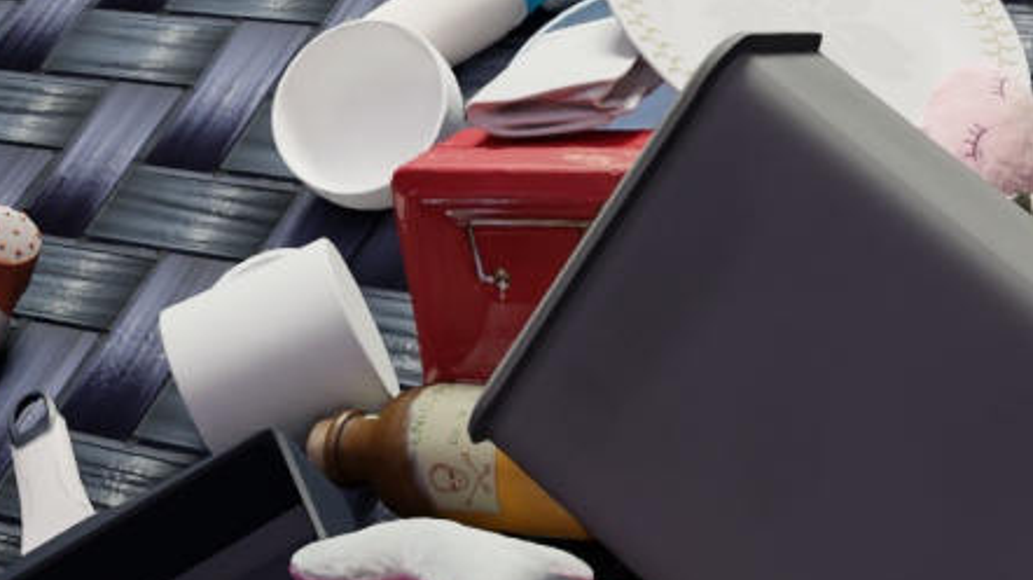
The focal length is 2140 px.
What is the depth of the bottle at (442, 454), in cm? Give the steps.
Edges: (316, 466), (568, 512)
Real span ≈ 11.9 cm
Span in the image = √((568 − 316)² + (512 − 466)²) = 256 px
Depth = focal length × real span ÷ span in the image = 2140 × 11.9 ÷ 256 = 99.5 cm
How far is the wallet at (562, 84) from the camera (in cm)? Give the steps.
Edges: (468, 123), (649, 64)
Real span ≈ 9.3 cm
Span in the image = √((649 − 468)² + (123 − 64)²) = 190 px
Depth = focal length × real span ÷ span in the image = 2140 × 9.3 ÷ 190 = 104.7 cm
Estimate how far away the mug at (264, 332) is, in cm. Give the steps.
Edges: (176, 389), (373, 315)
Real span ≈ 10.6 cm
Span in the image = √((373 − 176)² + (389 − 315)²) = 210 px
Depth = focal length × real span ÷ span in the image = 2140 × 10.6 ÷ 210 = 108.0 cm
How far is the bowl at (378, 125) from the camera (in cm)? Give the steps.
Edges: (421, 36), (301, 182)
Real span ≈ 10.5 cm
Span in the image = √((421 − 301)² + (182 − 36)²) = 189 px
Depth = focal length × real span ÷ span in the image = 2140 × 10.5 ÷ 189 = 118.9 cm
